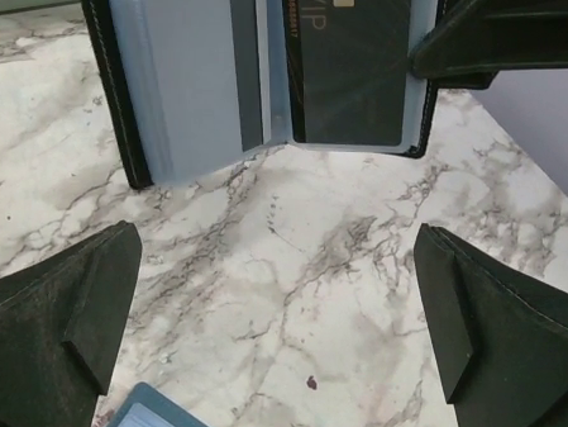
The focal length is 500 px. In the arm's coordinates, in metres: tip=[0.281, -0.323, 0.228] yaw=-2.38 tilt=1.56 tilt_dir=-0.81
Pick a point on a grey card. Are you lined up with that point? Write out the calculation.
Grey card: pixel (194, 69)
Going straight down, the gripper lands at: (146, 404)
Offset right in the image ~ -0.032 m (measured in the arm's xy plane; from this camera angle, the point appears right of the landing spot)
Offset up in the image ~ 0.084 m
Image right, in the arm's axes = (cos(yaw), sin(yaw)) = (cos(-2.38), sin(-2.38)) = (-0.724, -0.690)
Image up, in the arm's axes = (-sin(yaw), cos(yaw)) = (0.690, -0.724)
Move = offset right * image right + offset up * image up = -0.032 * (-0.724, -0.690) + 0.084 * (0.690, -0.724) = (0.081, -0.039) m
Target = tip + move = (0.281, -0.323) + (0.081, -0.039) = (0.362, -0.362) m
Distance to move = sqrt(0.081**2 + (-0.039)**2) = 0.090 m
Lined up (within 0.02 m)? 0.090 >= 0.02, so no
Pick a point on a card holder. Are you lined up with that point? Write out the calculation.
Card holder: pixel (270, 31)
Going straight down, the gripper lands at: (146, 404)
Offset right in the image ~ -0.005 m (measured in the arm's xy plane; from this camera angle, the point appears right of the landing spot)
Offset up in the image ~ 0.105 m
Image right, in the arm's axes = (cos(yaw), sin(yaw)) = (cos(-2.38), sin(-2.38)) = (-0.724, -0.690)
Image up, in the arm's axes = (-sin(yaw), cos(yaw)) = (0.690, -0.724)
Move = offset right * image right + offset up * image up = -0.005 * (-0.724, -0.690) + 0.105 * (0.690, -0.724) = (0.076, -0.073) m
Target = tip + move = (0.281, -0.323) + (0.076, -0.073) = (0.357, -0.396) m
Distance to move = sqrt(0.076**2 + (-0.073)**2) = 0.105 m
Lined up (within 0.02 m)? 0.105 >= 0.02, so no
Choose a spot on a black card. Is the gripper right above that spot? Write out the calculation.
Black card: pixel (348, 56)
Going straight down, the gripper lands at: (146, 404)
Offset right in the image ~ 0.029 m
Offset up in the image ~ 0.098 m
Image right, in the arm's axes = (cos(yaw), sin(yaw)) = (cos(-2.38), sin(-2.38)) = (-0.724, -0.690)
Image up, in the arm's axes = (-sin(yaw), cos(yaw)) = (0.690, -0.724)
Move = offset right * image right + offset up * image up = 0.029 * (-0.724, -0.690) + 0.098 * (0.690, -0.724) = (0.047, -0.091) m
Target = tip + move = (0.281, -0.323) + (0.047, -0.091) = (0.328, -0.414) m
Distance to move = sqrt(0.047**2 + (-0.091)**2) = 0.102 m
Lined up (within 0.02 m)? 0.102 >= 0.02, so no
